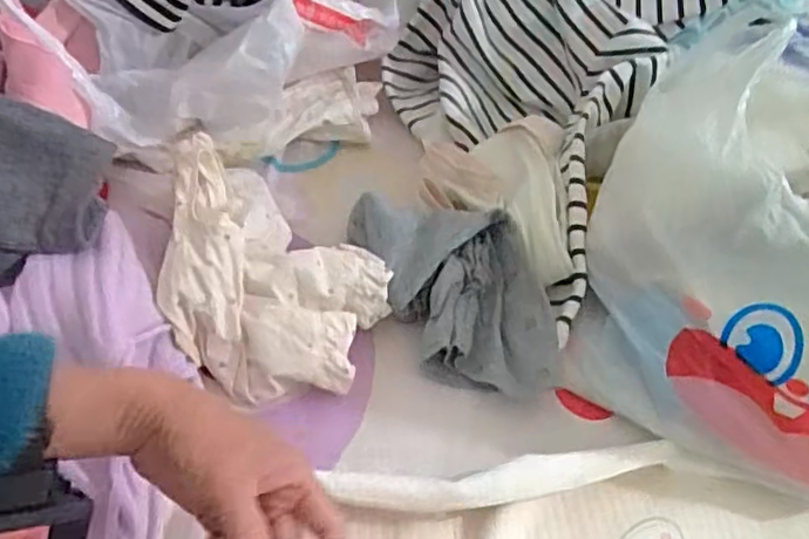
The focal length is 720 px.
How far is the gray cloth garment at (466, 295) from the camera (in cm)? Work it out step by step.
Edges: (406, 206), (527, 398)
Real size ~ 19.0 cm
Apparent size = sqrt((527 - 406)**2 + (398 - 206)**2) = 227 px
Distance = focal length * real size / apparent size = 720 * 19.0 / 227 = 60.3 cm
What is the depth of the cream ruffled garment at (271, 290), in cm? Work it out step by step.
Edges: (173, 151), (389, 308)
Real size ~ 22.2 cm
Apparent size = sqrt((389 - 173)**2 + (308 - 151)**2) = 267 px
Distance = focal length * real size / apparent size = 720 * 22.2 / 267 = 59.9 cm
